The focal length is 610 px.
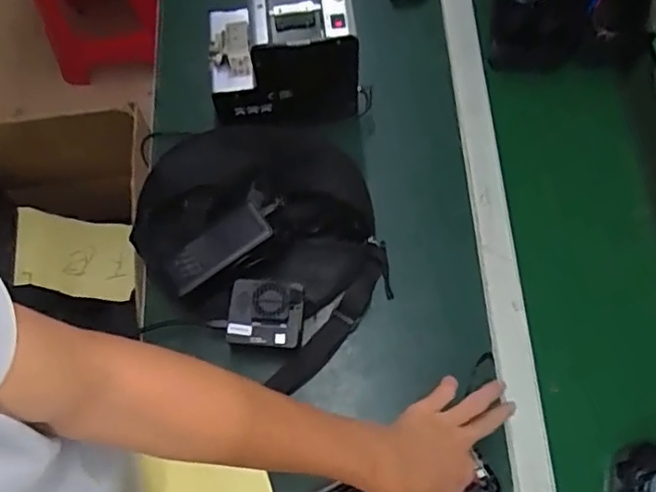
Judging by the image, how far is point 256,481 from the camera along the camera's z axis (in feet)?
2.110

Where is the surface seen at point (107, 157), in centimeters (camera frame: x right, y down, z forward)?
(-39.3, -15.5, 109.9)

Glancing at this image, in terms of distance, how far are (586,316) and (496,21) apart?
419mm

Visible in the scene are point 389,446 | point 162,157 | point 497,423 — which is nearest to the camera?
point 389,446

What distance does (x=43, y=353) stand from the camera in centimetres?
32.9

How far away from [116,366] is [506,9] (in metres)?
0.716

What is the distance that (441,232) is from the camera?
2.387 ft

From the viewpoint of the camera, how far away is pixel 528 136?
0.838 m

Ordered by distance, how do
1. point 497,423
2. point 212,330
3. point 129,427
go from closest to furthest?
point 129,427 < point 497,423 < point 212,330

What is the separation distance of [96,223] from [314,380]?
69.1cm

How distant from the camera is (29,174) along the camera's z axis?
1107 millimetres

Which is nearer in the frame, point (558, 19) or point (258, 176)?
point (258, 176)

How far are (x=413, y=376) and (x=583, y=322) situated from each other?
342mm

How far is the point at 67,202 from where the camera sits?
116.8 cm

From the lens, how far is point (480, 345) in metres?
0.664

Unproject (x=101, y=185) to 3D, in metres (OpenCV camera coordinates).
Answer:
(-0.421, -0.110, 1.144)

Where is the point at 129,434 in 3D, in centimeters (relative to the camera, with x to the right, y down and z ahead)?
(-12.5, 11.9, 37.2)

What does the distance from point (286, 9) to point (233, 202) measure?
0.222 meters

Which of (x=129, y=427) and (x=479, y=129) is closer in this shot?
(x=129, y=427)

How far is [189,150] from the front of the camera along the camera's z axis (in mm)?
752

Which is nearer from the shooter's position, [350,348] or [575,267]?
[350,348]

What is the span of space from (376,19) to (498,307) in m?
0.416

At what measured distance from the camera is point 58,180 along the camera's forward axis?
112.8 centimetres
